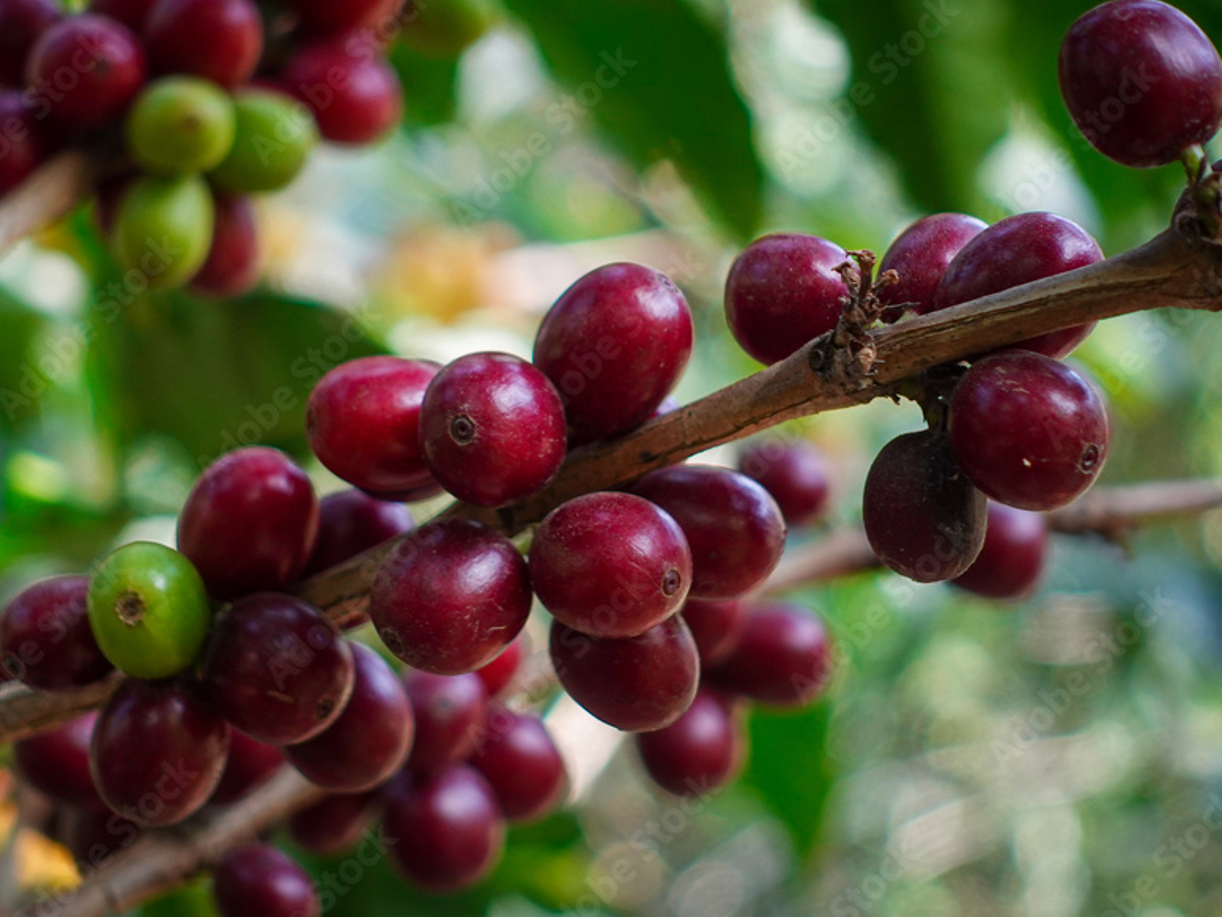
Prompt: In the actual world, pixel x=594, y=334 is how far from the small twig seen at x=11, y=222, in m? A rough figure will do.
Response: Around 0.07 m.

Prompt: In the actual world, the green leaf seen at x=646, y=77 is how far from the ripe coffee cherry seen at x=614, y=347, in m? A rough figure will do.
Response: Around 0.15 m.

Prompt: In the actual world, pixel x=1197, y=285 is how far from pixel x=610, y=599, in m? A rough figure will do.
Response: Around 0.05 m.

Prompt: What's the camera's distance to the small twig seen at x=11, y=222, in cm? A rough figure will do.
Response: Depth: 19 cm.

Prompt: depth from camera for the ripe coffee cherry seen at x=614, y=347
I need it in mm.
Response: 149 mm from the camera.

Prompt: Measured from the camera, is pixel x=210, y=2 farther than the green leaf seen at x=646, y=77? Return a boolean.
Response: false

